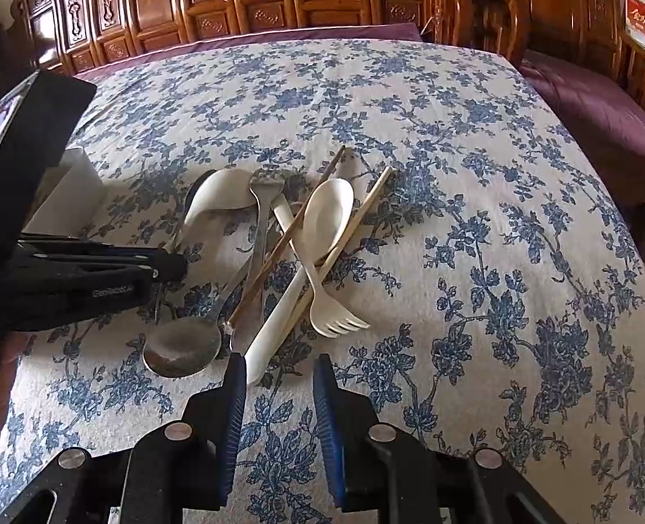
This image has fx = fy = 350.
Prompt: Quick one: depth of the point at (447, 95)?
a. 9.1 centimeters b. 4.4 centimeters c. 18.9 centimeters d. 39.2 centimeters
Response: d

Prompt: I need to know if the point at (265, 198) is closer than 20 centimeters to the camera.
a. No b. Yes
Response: a

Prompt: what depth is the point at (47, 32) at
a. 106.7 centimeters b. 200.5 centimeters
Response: a

